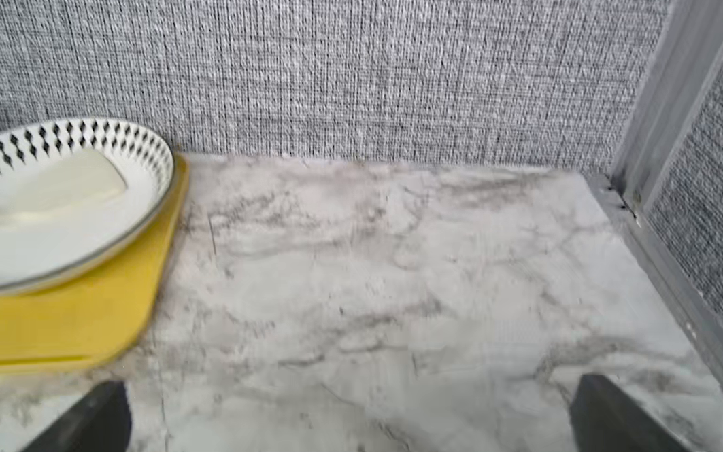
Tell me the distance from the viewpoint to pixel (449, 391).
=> ~310mm
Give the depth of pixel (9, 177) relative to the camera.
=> ~406mm
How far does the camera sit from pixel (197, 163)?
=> ~466mm
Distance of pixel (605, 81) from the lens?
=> ~456mm
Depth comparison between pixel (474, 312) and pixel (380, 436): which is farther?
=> Pixel (474, 312)
